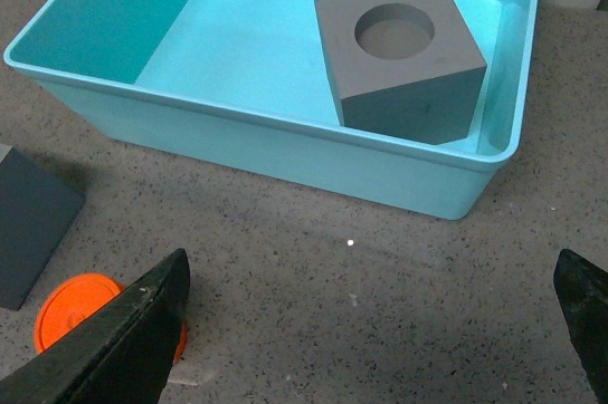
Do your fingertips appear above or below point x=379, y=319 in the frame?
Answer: Above.
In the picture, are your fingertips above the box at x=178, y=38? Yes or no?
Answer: No.
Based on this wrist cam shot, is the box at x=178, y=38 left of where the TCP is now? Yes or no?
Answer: Yes.
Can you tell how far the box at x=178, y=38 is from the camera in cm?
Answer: 42 cm.
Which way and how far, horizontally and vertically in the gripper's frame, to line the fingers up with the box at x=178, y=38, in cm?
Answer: 15 cm to the left and 4 cm down.
